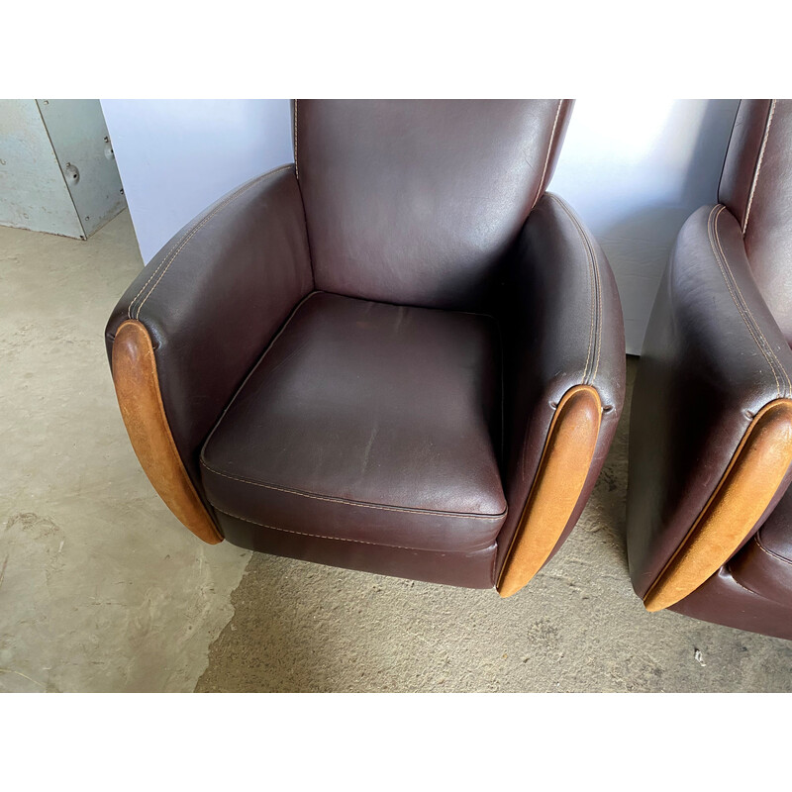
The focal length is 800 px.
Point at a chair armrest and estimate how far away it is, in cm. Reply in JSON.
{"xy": [554, 384], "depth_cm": 120.8}
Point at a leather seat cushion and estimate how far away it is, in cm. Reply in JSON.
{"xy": [367, 429], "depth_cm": 135.9}
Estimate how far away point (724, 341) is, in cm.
126.2
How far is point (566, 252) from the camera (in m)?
1.408
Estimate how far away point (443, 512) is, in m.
1.294
